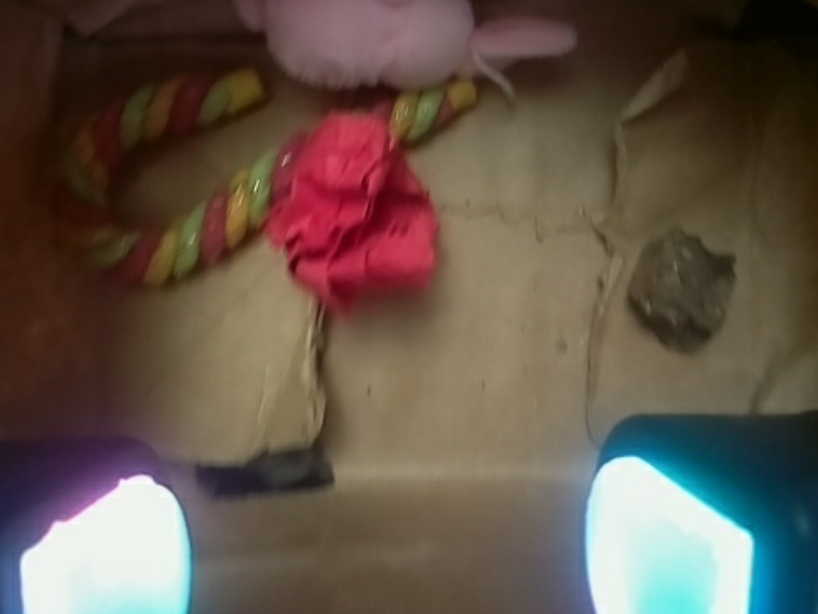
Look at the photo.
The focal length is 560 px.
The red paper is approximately 4.7 centimetres in width.
